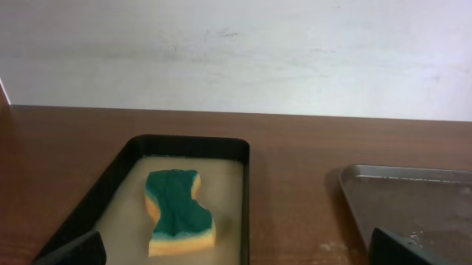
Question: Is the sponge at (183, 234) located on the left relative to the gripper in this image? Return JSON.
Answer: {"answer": true}

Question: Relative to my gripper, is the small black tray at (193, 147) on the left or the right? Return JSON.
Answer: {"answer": "left"}

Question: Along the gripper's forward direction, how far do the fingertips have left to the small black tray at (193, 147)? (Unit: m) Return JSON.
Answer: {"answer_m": 0.323}

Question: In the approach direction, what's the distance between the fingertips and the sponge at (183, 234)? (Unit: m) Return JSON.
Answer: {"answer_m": 0.135}

